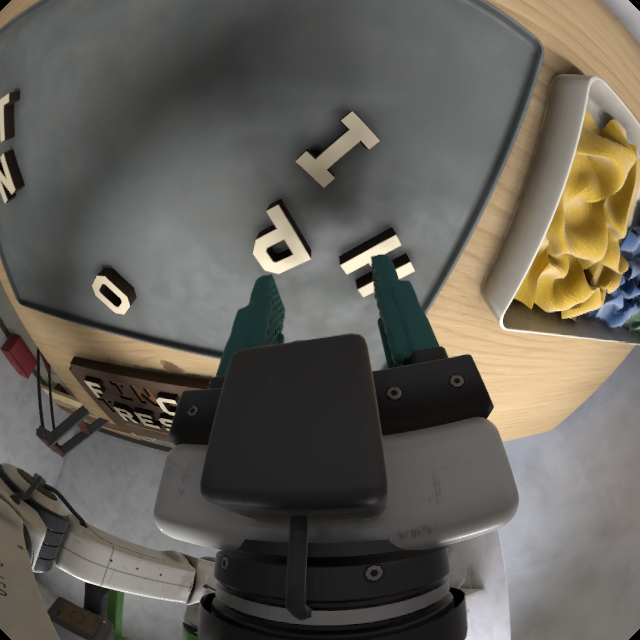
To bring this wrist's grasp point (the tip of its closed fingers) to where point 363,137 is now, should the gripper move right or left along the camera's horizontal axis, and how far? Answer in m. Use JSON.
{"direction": "right", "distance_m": 0.023}

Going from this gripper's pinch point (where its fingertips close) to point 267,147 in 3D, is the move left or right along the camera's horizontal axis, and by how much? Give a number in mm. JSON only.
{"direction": "left", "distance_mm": 38}

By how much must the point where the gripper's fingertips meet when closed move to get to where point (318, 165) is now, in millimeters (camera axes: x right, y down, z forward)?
(-4, -74, -10)

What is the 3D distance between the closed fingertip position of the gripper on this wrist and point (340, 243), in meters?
0.058

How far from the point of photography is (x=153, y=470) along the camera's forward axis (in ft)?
7.976

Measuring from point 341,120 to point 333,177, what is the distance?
0.038m

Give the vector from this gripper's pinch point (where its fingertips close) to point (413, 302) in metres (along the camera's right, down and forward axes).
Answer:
(0.036, 0.014, -0.050)

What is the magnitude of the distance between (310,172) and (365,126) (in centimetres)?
4.5

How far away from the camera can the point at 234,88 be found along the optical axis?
12.0cm

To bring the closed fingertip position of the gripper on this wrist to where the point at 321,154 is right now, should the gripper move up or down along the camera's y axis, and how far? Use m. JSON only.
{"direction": "up", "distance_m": 0.080}

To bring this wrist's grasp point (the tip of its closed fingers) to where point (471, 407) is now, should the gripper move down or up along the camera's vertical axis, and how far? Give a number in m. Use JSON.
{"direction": "down", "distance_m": 0.043}

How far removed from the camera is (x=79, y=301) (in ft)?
0.754

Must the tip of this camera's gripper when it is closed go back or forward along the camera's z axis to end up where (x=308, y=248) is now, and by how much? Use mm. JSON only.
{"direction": "forward", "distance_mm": 38}

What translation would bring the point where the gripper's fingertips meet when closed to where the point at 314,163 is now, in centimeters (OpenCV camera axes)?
(-0.6, -7.5, -1.1)

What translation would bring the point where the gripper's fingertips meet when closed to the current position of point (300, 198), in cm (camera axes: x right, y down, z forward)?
(-1.7, -6.5, 1.8)

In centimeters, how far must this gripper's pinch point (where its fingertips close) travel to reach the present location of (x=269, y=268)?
6.0

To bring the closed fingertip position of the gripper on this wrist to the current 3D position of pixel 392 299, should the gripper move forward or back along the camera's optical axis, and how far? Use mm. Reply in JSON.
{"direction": "back", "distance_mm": 45}

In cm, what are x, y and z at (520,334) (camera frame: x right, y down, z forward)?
(25.4, 1.8, 27.3)

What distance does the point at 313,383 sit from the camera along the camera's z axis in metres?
0.048
